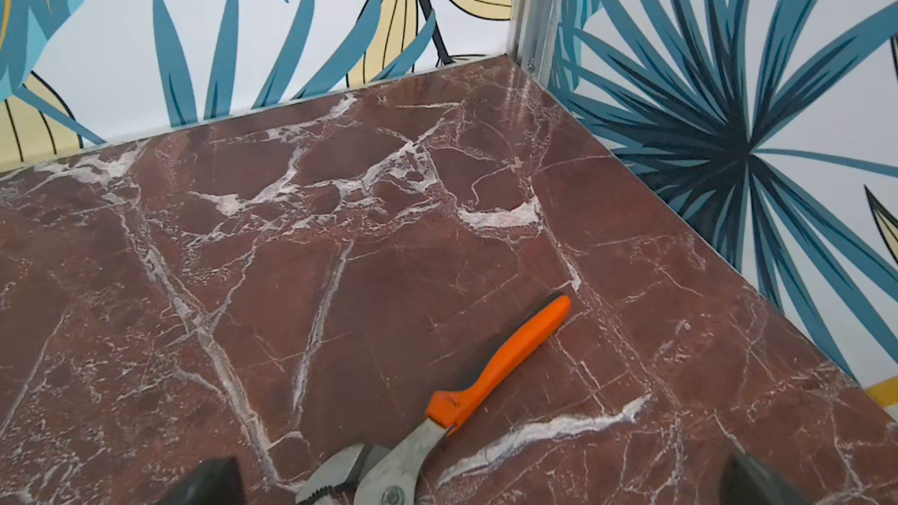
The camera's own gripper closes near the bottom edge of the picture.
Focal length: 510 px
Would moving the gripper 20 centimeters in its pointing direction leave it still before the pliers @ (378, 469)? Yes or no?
no
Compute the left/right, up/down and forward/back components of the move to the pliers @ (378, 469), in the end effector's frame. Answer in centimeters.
4.9 centimeters left, 13.1 centimeters down, 10.0 centimeters forward
